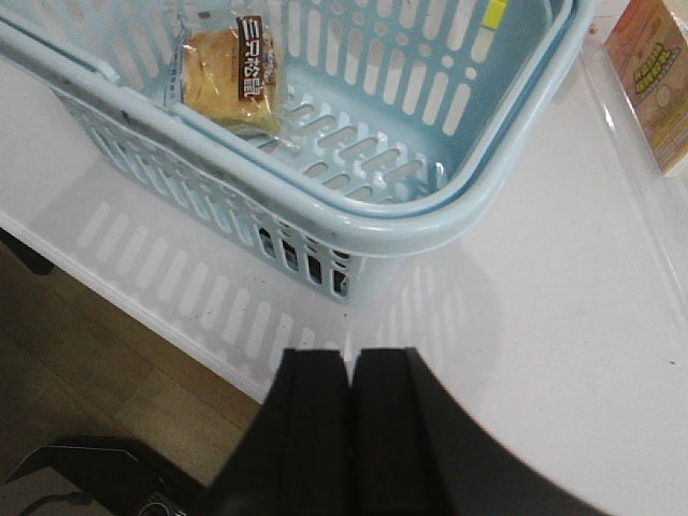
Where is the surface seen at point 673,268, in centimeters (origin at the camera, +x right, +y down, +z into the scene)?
(26.5, 1.8, 42.6)

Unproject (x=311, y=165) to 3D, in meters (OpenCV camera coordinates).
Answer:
(-0.025, -0.068, 0.443)

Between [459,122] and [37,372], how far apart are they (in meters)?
1.099

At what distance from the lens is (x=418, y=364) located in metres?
0.104

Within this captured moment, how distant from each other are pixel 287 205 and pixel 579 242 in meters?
0.301

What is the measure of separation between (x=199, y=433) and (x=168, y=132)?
1000 millimetres

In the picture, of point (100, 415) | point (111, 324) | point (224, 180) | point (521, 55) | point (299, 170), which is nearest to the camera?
point (224, 180)

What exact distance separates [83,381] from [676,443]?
3.634 ft

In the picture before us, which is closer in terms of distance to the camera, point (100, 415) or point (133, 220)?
point (133, 220)

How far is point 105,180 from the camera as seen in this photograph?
433mm

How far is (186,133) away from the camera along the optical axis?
0.753 feet

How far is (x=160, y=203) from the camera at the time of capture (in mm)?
426

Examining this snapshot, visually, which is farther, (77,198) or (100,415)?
(100,415)

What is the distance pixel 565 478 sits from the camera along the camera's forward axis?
13.84 inches

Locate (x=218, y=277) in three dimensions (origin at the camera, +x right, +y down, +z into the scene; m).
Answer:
(-0.092, 0.024, 0.401)

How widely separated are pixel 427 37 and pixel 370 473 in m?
0.358

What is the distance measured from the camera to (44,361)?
1152 mm

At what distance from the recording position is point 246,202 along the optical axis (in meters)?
0.308

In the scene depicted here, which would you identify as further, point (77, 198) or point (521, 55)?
point (77, 198)

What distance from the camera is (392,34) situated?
0.395 metres

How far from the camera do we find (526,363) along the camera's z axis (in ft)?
1.262

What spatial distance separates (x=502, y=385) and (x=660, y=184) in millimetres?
237

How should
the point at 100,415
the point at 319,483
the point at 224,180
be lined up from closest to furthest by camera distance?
the point at 319,483
the point at 224,180
the point at 100,415
